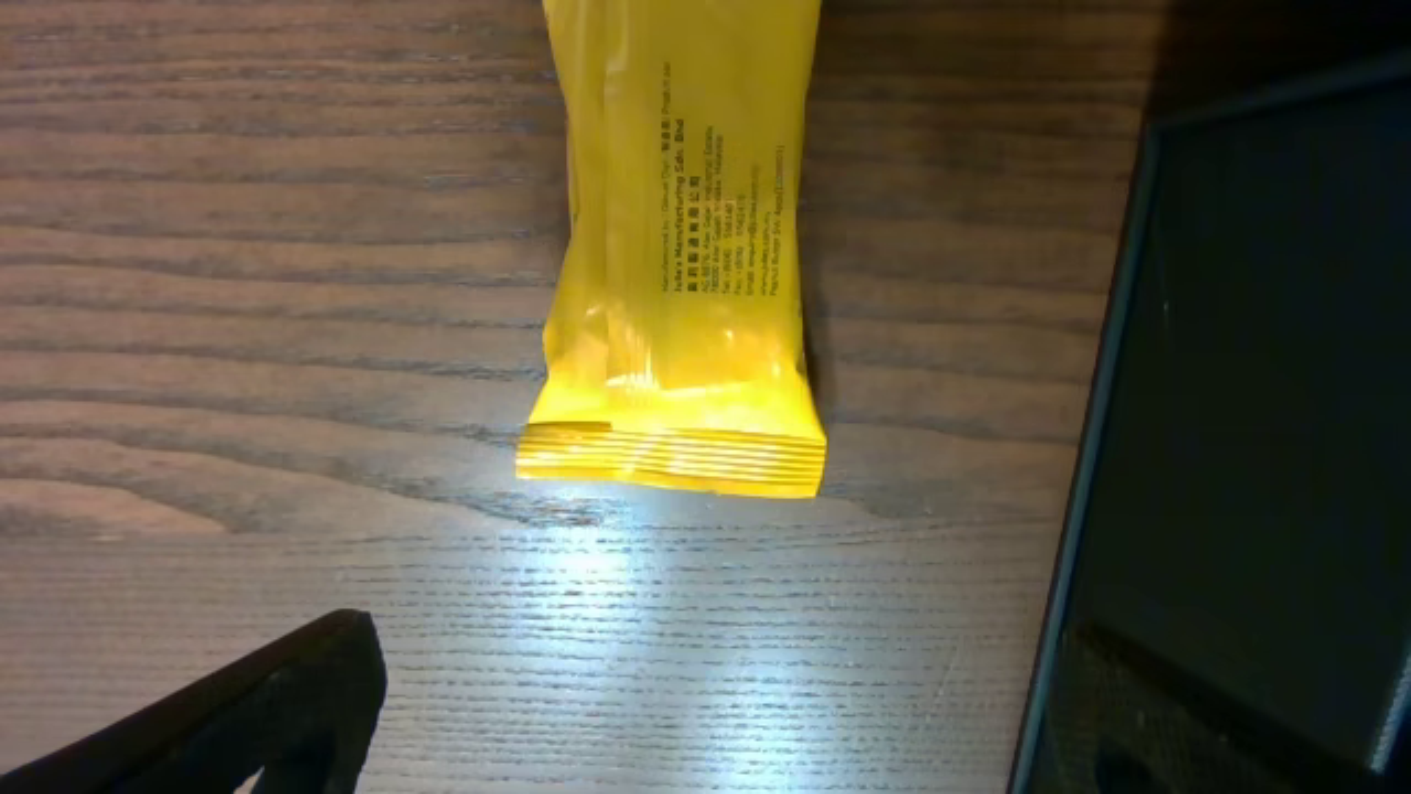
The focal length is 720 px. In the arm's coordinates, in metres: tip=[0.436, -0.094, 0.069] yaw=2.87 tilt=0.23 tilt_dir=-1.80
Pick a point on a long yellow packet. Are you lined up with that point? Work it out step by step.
Long yellow packet: pixel (673, 409)
Spot straight below the gripper: (709, 494)
Error right in the picture ≈ -0.008 m
Error up in the picture ≈ 0.020 m
Picture right, in the arm's axes = (cos(yaw), sin(yaw)) = (cos(2.87), sin(2.87)) = (-0.963, 0.268)
Picture up, in the arm's axes = (-sin(yaw), cos(yaw)) = (-0.268, -0.963)
Move = error right × picture right + error up × picture up = -0.008 × (-0.963, 0.268) + 0.020 × (-0.268, -0.963) = (0.002, -0.021) m
New position = tip + move = (0.436, -0.094) + (0.002, -0.021) = (0.438, -0.115) m
Length of the move = √(0.002² + (-0.021)²) = 0.021 m
Lined up (within 0.02 m)? 0.021 ≥ 0.02, so no
